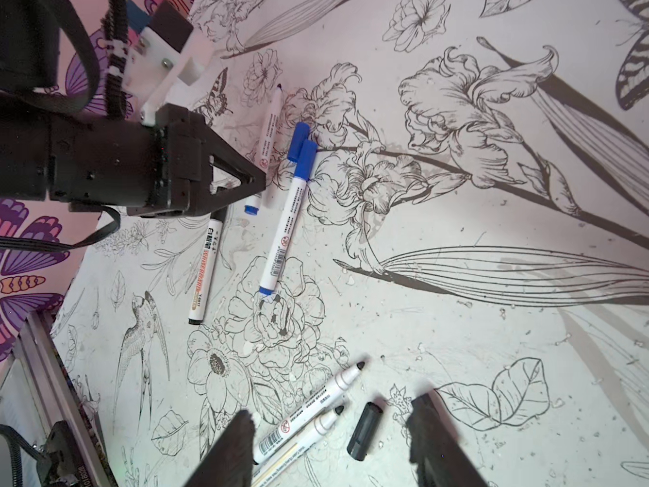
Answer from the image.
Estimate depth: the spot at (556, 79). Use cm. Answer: about 21.5 centimetres
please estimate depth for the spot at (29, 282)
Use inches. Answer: about 21.4 inches
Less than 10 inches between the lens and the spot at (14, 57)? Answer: yes
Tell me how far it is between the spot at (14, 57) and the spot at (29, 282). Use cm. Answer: about 52.5 centimetres
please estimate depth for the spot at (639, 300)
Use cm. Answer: about 17.5 centimetres
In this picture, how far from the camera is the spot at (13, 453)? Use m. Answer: about 0.423 metres
